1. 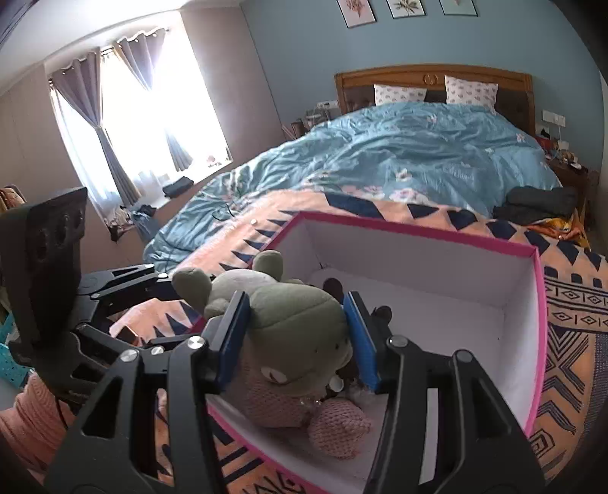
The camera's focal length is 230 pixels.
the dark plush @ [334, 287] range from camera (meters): 0.29
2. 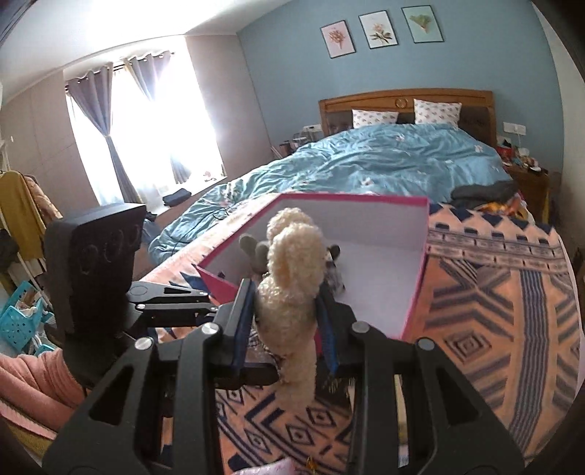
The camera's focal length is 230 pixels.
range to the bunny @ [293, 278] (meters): 0.09
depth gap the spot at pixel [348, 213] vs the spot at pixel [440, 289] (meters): 0.13
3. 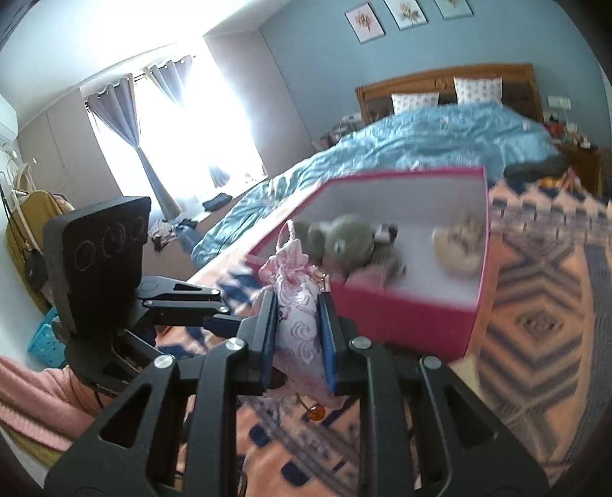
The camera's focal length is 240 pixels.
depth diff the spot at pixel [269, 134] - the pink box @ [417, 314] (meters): 2.36
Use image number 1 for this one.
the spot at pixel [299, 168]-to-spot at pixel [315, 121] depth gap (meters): 1.08
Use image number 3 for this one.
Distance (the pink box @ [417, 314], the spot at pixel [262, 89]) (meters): 2.89
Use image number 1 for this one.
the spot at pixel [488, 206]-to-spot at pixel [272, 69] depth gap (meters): 1.63
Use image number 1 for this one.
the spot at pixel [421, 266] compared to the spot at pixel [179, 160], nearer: spot at pixel [421, 266]
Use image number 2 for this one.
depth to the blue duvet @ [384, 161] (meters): 0.96
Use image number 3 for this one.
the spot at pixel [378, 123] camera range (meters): 1.63
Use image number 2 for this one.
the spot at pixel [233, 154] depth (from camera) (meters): 2.56
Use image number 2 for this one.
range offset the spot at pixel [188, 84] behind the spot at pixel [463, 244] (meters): 1.73
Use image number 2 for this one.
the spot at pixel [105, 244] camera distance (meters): 0.11
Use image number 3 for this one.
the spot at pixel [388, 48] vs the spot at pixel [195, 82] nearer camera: spot at pixel [388, 48]
